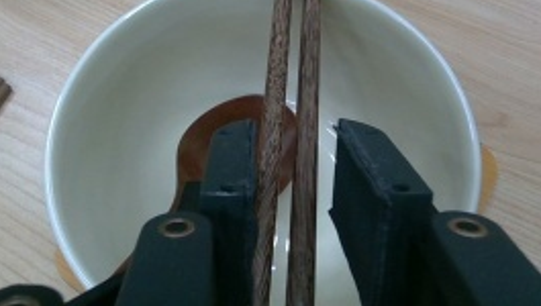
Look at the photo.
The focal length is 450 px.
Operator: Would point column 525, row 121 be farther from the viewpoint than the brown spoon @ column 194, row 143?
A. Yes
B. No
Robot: A
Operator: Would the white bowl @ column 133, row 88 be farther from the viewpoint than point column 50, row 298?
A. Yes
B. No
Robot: A
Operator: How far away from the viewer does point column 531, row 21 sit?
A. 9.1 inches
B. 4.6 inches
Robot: A
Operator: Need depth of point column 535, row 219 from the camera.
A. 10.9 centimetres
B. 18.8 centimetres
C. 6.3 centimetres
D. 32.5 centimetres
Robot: B
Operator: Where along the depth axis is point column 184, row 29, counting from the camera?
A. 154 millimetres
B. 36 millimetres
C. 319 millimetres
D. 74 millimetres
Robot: A
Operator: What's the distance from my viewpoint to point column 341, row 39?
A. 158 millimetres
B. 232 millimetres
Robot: A
